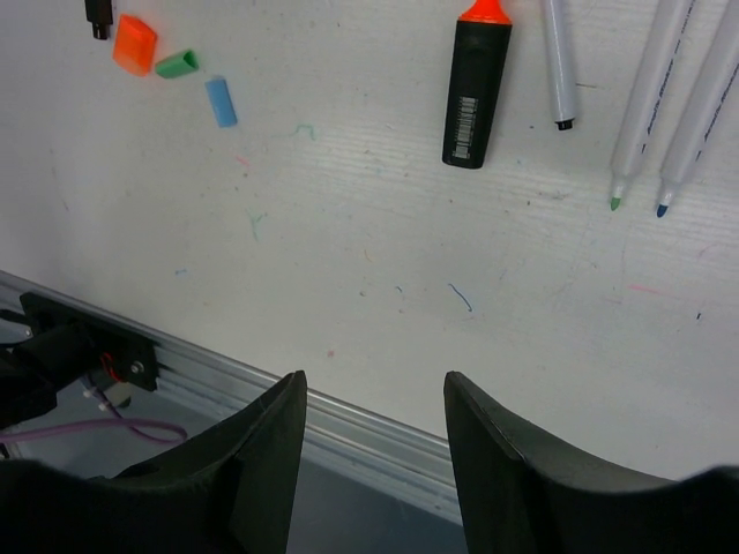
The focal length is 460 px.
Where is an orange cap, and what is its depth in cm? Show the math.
Location: (134, 37)
Edges: (116, 42), (153, 49)
Size in the image = √((153 − 116)² + (49 − 42)²) = 38 px
Actual size ≈ 2.5 cm
Depth = focal length × actual size ÷ size in the image = 460 × 2.5 ÷ 38 = 30.3 cm
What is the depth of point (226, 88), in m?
0.308
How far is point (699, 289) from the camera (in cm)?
24.6
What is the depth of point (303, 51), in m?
0.275
